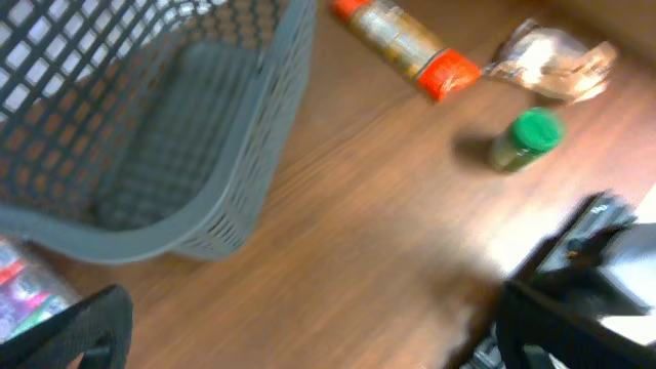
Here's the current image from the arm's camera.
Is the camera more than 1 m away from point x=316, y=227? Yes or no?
no
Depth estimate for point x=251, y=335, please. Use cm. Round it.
43
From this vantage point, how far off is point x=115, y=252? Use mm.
195
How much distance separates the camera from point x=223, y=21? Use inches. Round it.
22
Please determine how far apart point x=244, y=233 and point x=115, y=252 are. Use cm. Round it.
23
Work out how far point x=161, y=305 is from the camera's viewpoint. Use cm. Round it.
44
